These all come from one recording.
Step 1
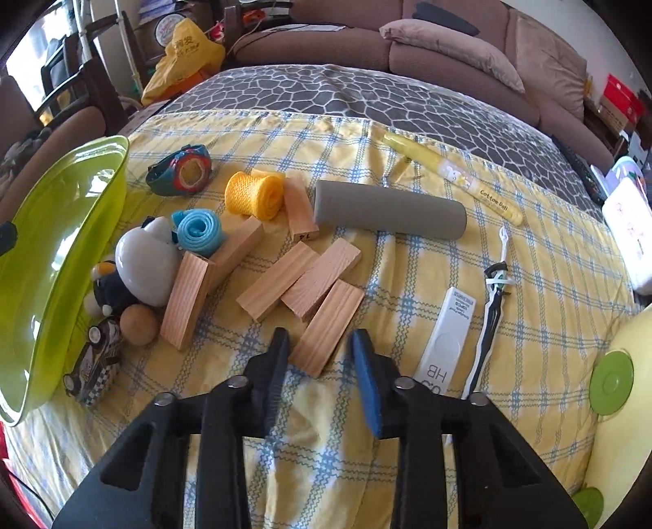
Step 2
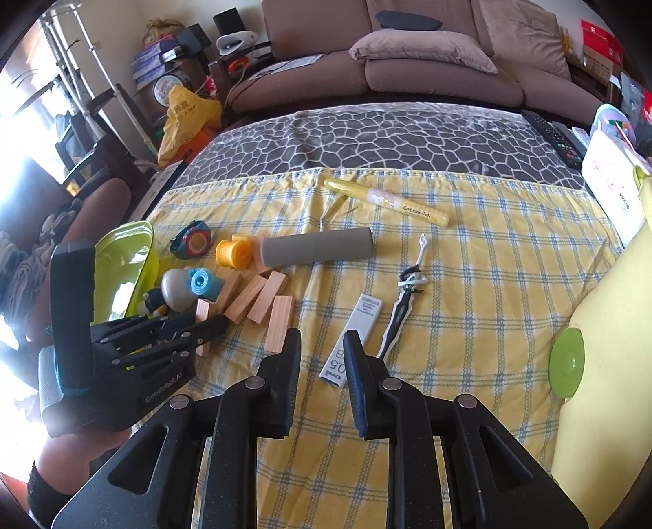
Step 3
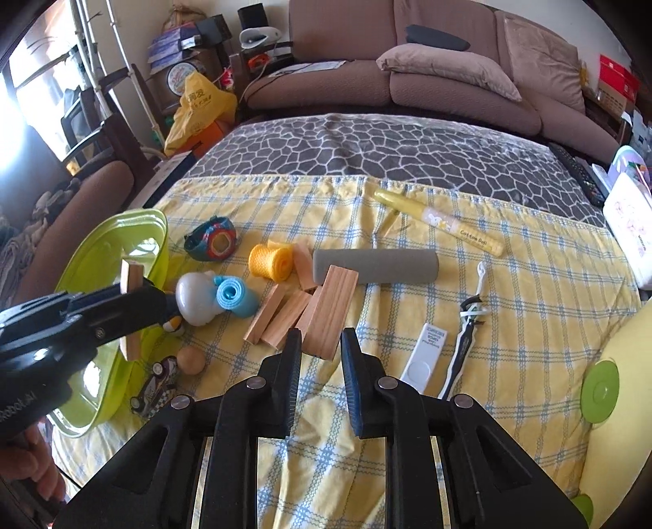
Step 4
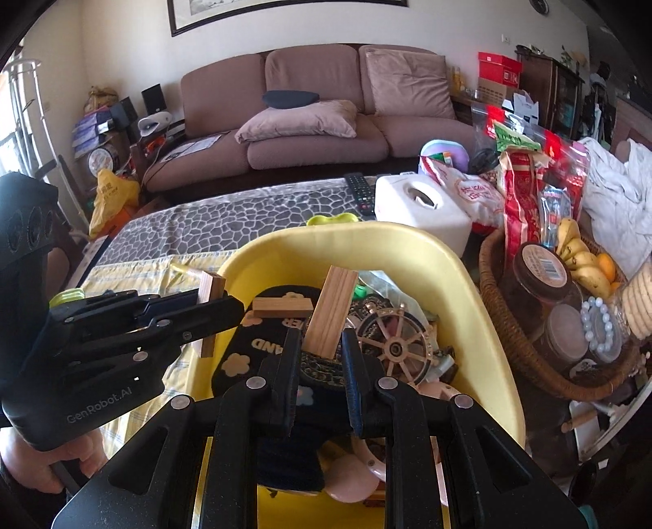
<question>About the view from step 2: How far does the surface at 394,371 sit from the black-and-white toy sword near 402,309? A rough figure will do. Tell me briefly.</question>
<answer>approx 50 millimeters</answer>
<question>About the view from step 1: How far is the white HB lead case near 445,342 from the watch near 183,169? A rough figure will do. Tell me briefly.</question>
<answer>Around 211 millimeters, point to point.</answer>
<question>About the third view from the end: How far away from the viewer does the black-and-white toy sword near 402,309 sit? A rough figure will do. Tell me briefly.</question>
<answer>Depth: 191 millimeters.</answer>
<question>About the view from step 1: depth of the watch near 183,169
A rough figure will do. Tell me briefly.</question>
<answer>Estimated at 161 millimeters.</answer>
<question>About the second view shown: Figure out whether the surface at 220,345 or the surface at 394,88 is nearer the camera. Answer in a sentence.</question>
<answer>I'd say the surface at 220,345.</answer>
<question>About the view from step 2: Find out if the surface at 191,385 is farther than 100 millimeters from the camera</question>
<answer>Yep</answer>
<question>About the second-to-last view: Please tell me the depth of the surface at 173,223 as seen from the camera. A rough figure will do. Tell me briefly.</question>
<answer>Somewhere near 305 millimeters.</answer>
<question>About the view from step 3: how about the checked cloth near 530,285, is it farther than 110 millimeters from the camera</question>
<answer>Yep</answer>
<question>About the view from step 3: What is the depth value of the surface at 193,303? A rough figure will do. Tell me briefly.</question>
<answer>About 184 millimeters.</answer>
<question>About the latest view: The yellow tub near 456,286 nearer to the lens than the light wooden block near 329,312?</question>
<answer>Nope</answer>
